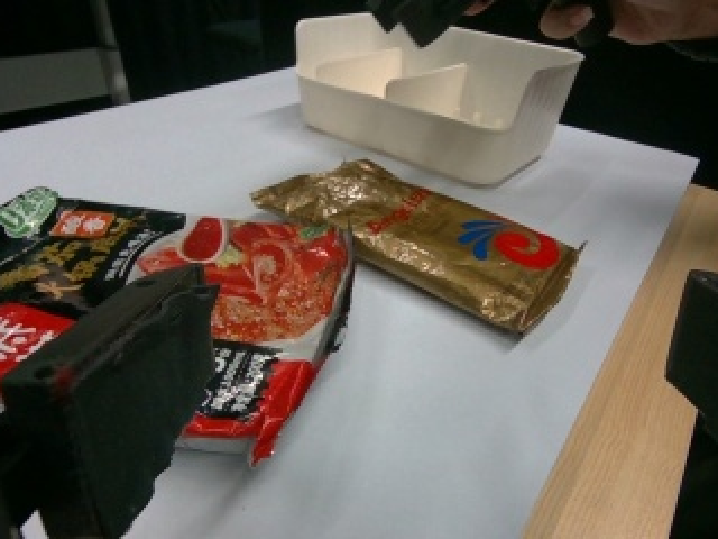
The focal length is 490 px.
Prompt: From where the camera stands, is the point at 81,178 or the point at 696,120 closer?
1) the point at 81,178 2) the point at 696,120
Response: 1

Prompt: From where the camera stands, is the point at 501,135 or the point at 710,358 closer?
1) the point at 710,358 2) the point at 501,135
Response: 1

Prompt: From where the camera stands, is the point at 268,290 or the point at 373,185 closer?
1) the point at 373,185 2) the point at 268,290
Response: 2

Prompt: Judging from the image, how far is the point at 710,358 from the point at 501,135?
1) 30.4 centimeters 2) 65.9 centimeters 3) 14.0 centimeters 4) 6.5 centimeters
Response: 1

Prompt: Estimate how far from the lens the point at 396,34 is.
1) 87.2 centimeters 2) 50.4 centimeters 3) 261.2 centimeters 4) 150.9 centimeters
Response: 2

